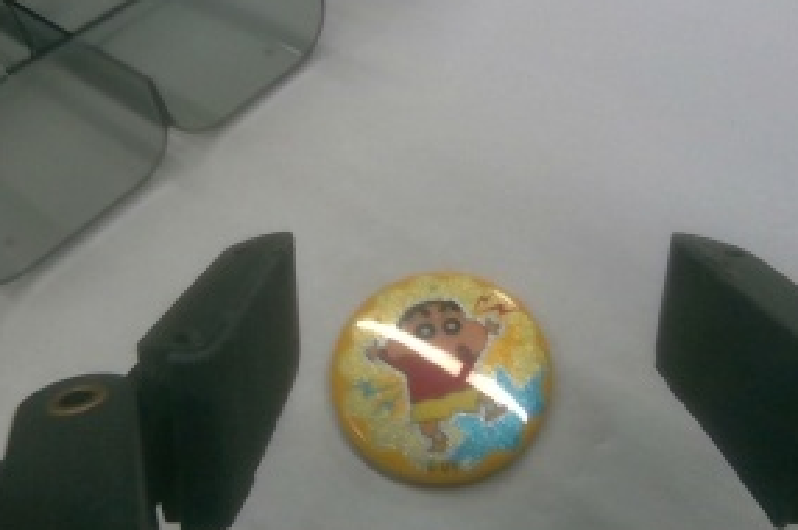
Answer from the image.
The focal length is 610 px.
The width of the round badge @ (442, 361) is 0.044 m.
